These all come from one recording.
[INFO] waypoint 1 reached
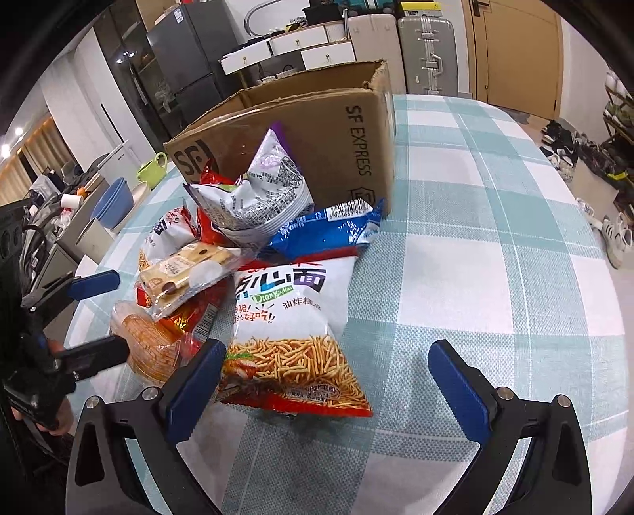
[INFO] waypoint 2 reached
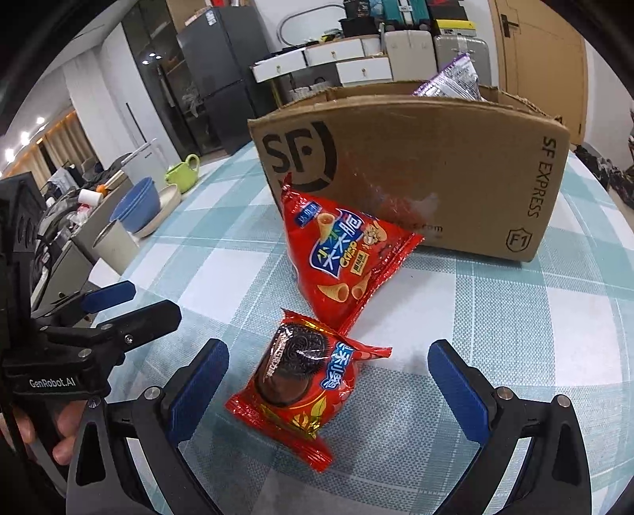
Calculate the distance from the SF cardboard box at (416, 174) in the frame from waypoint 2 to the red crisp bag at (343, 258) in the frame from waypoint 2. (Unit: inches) About 2.5in, straight-line.
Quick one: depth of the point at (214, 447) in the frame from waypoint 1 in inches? Estimated at 4.7in.
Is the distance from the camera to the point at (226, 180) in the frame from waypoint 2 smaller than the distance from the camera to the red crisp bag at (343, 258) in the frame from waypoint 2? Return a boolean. false
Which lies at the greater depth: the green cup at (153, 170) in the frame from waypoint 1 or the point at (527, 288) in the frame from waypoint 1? The green cup at (153, 170) in the frame from waypoint 1 is further.
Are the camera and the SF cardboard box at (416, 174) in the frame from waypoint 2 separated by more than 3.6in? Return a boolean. true
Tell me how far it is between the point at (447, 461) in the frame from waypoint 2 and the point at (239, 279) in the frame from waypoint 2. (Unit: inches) About 8.7in apart.
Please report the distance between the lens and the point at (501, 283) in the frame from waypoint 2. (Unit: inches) Its depth is about 5.7in.
